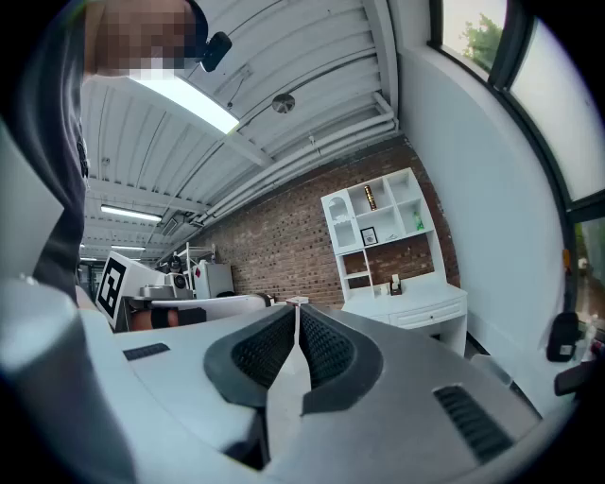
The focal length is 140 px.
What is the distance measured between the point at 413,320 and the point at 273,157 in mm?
2595

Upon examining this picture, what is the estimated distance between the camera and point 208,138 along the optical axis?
1441mm

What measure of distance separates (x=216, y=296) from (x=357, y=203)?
260.8 cm

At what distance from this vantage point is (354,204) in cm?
162.4

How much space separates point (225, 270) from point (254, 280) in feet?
2.079

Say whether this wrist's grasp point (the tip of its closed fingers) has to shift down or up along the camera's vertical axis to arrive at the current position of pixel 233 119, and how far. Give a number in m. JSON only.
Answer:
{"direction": "up", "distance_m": 1.122}

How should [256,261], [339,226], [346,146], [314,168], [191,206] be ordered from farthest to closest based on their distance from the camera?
1. [191,206]
2. [256,261]
3. [314,168]
4. [346,146]
5. [339,226]

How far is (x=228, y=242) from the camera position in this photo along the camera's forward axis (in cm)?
280.1

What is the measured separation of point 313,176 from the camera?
6.601ft

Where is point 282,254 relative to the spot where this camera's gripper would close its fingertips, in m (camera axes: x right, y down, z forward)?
(-0.233, 0.232, 2.030)

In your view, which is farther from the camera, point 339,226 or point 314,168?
point 314,168

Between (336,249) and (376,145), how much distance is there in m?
1.528

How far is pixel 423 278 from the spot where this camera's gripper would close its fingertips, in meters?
1.738

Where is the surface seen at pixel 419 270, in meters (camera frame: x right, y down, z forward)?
(1.330, 0.383, 1.265)

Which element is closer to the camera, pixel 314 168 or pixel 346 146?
pixel 346 146

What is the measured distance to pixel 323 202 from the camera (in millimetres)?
1548

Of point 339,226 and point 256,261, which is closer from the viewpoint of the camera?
point 339,226

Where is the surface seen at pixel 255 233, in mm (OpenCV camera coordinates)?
(-741, -35, 2440)

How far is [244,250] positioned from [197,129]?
6.678ft

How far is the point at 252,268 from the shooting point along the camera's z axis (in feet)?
7.872

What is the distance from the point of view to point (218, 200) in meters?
2.843

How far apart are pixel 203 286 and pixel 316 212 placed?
225.8 centimetres

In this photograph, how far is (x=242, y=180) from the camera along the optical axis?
2.408 metres

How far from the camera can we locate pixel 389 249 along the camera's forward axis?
1.447 meters

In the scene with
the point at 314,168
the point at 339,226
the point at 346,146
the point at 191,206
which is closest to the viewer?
the point at 339,226

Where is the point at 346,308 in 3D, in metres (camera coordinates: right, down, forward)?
(0.450, 0.676, 1.201)

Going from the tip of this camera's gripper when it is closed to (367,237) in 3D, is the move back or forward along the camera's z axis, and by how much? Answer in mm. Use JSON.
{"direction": "forward", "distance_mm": 1396}
